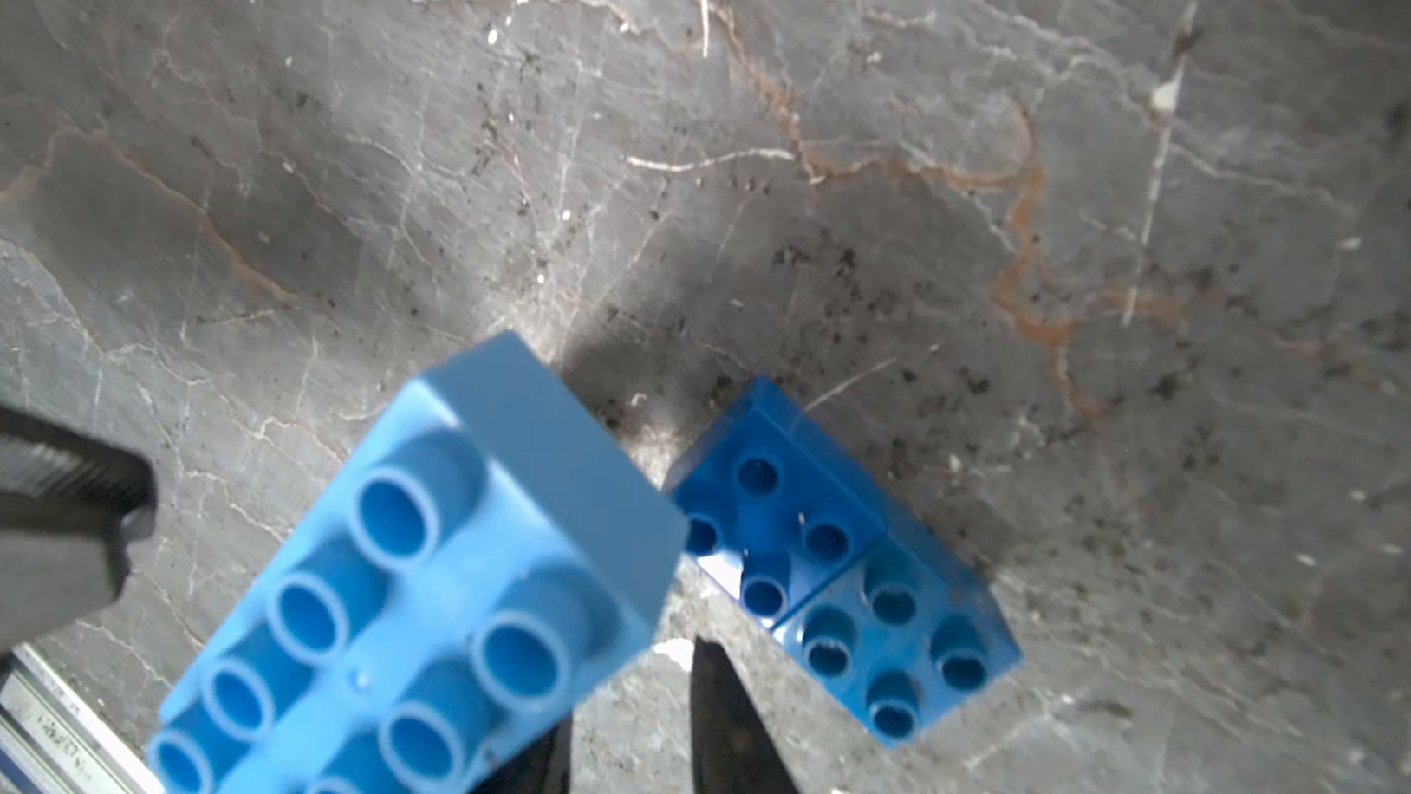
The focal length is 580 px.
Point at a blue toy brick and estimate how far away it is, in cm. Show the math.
Location: (486, 494)
Opposite edges: (303, 520), (514, 753)
Apparent size = √((514 − 303)² + (753 − 520)²) = 314 px
Real size ≈ 3.5 cm
Depth = focal length × real size / apparent size = 580 × 3.5 / 314 = 6.5 cm
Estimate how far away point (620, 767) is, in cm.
15.6
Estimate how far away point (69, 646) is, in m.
0.21
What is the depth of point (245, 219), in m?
0.15
